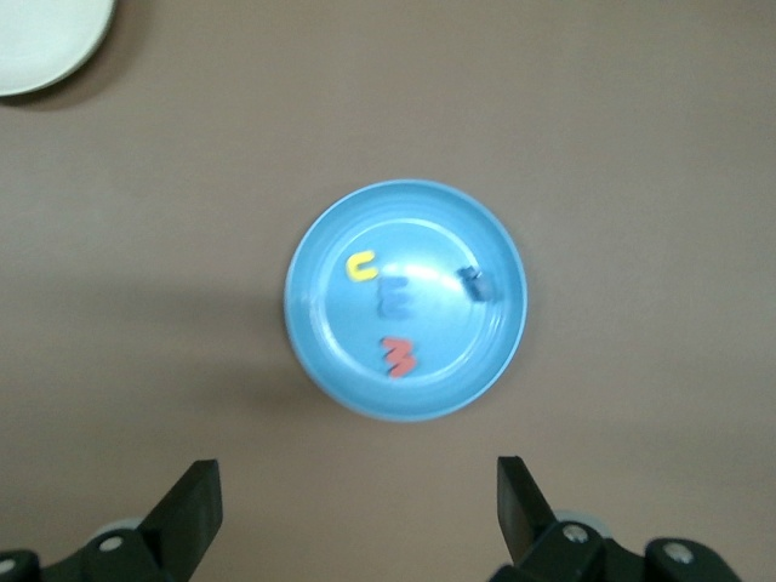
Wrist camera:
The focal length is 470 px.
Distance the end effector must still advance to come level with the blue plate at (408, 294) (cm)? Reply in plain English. Estimated 24.5 centimeters.
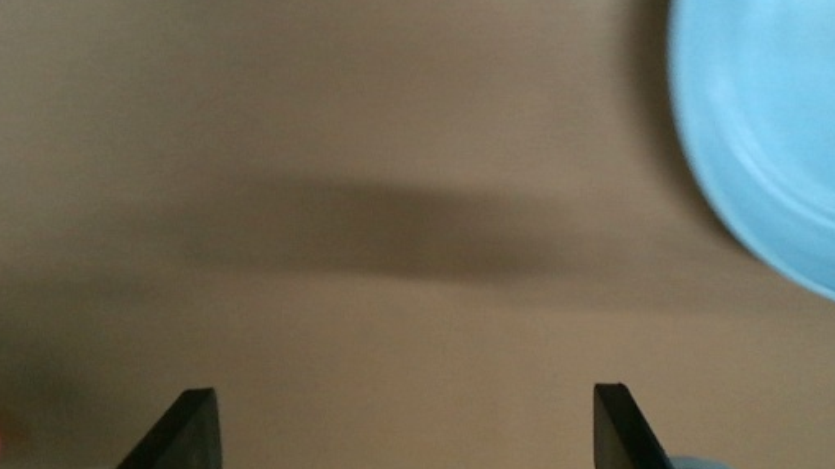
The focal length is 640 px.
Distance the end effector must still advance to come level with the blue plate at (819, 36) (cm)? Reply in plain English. Estimated 4.0 centimeters.
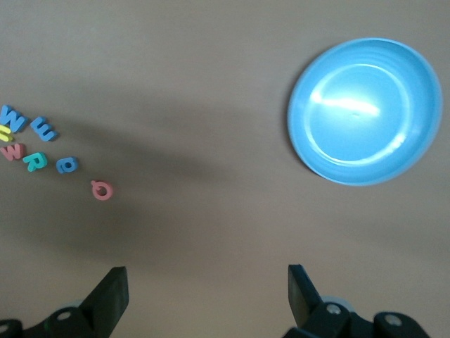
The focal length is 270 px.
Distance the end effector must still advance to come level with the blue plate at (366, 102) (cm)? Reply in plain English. Estimated 23.4 centimeters.
